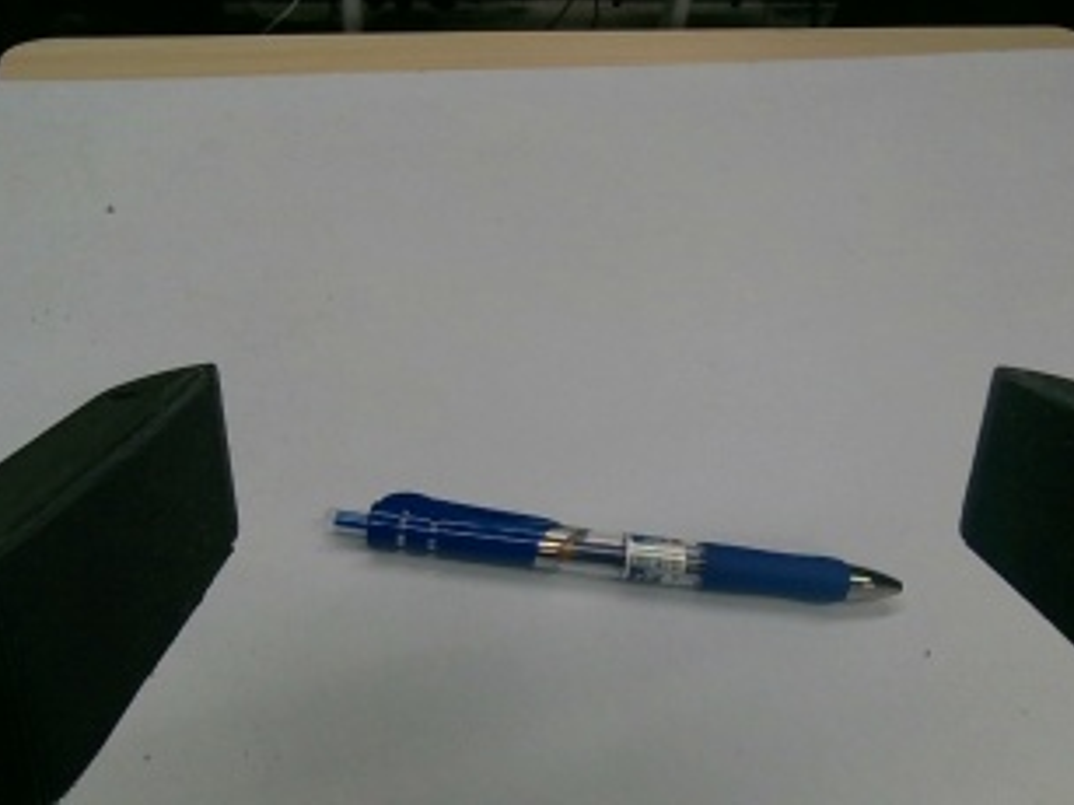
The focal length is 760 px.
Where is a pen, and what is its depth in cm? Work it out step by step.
Location: (411, 523)
Edges: (334, 513), (899, 588)
Size in the image = √((899 − 334)² + (588 − 513)²) = 570 px
Real size ≈ 15.2 cm
Distance = focal length × real size / size in the image = 760 × 15.2 / 570 = 20.3 cm
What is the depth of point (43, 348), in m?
0.232
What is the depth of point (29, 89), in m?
0.335
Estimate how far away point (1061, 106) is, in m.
0.468
